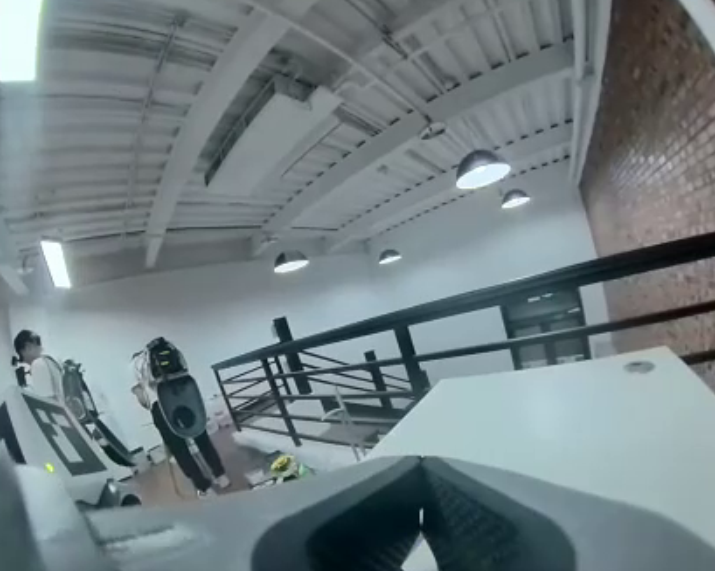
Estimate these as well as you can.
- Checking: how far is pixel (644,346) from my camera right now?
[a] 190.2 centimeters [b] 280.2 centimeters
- a
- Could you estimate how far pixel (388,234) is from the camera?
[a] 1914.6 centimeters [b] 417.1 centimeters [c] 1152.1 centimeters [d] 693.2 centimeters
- d
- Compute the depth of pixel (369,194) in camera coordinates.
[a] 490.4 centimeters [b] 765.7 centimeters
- a
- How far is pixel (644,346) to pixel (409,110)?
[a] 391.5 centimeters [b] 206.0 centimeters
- a
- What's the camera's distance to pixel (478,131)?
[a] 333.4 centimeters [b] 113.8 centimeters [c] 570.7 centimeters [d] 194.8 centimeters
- a
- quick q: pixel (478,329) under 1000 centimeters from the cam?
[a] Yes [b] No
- a
